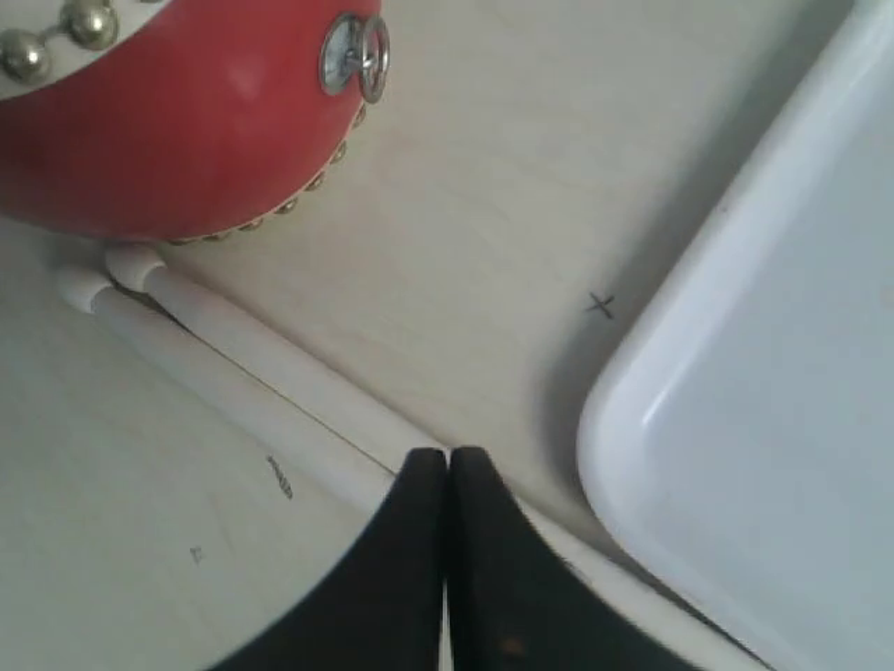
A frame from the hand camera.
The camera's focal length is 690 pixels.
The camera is 7.9 inches above the table.
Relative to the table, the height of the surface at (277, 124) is 2.1 inches.
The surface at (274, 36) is 3.0 inches above the table.
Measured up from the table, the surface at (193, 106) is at 2.8 inches.
